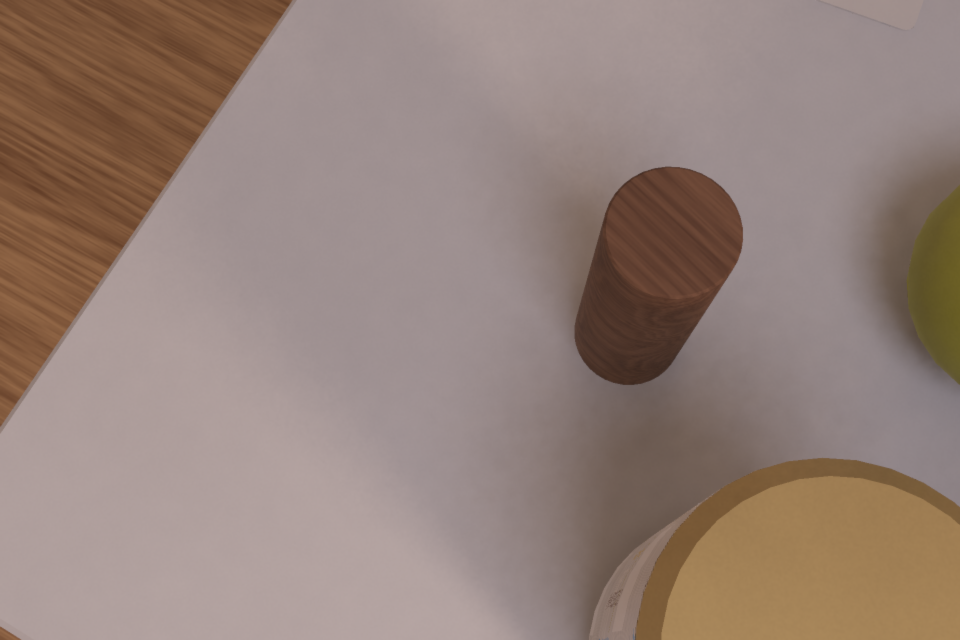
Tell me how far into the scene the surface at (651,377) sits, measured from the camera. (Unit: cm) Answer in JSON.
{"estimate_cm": 33.6}

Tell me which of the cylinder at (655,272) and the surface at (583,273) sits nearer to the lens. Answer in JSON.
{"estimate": "cylinder at (655,272)"}

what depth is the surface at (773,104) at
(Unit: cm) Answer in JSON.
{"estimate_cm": 36.4}

